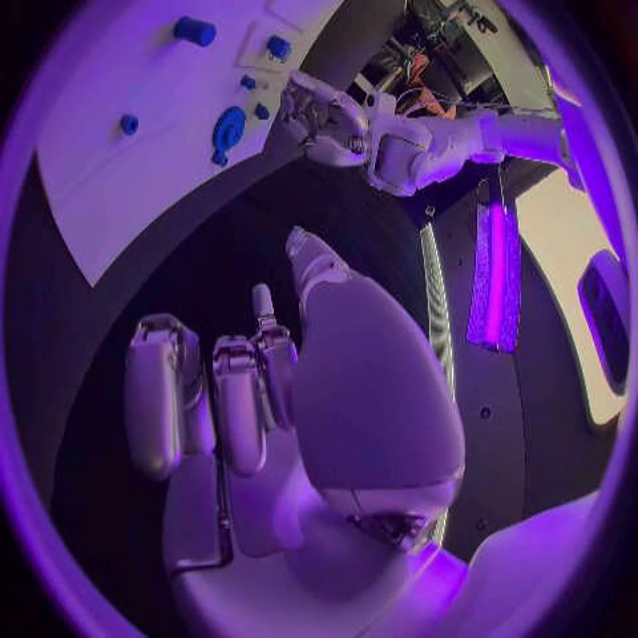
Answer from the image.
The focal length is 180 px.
[INFO] camera-nearest of the surface at (x=448, y=344) and the surface at (x=418, y=212): the surface at (x=448, y=344)
[INFO] camera-nearest of the surface at (x=447, y=355) and the surface at (x=197, y=142): the surface at (x=197, y=142)
[INFO] camera-nearest of the surface at (x=230, y=173) and the surface at (x=172, y=189): the surface at (x=172, y=189)
